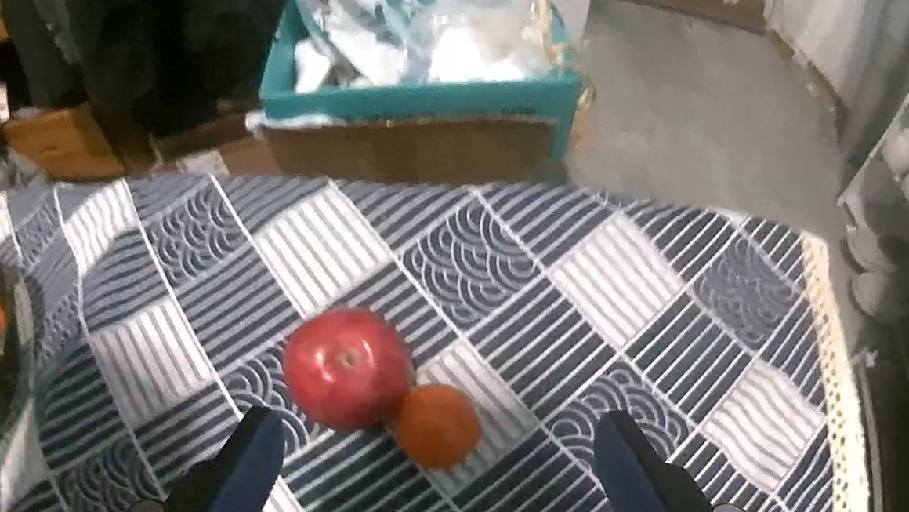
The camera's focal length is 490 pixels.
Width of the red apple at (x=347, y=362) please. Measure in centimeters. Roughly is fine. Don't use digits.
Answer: seven centimetres
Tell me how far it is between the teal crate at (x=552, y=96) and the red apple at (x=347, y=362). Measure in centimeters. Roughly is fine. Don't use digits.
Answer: thirty-seven centimetres
